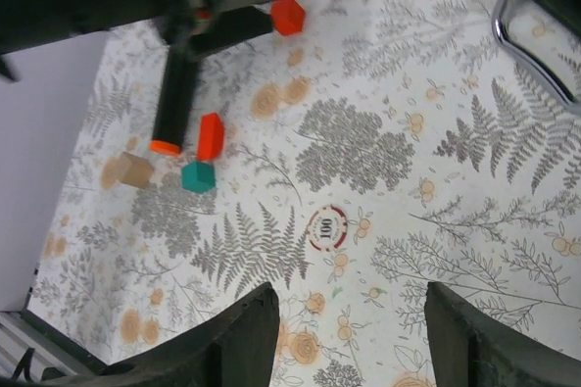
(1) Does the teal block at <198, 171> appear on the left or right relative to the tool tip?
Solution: left
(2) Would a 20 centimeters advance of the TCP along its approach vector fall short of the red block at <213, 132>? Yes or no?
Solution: yes
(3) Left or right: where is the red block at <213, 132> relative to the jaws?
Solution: left
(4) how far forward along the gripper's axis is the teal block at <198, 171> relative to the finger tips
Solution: 25.9 centimeters
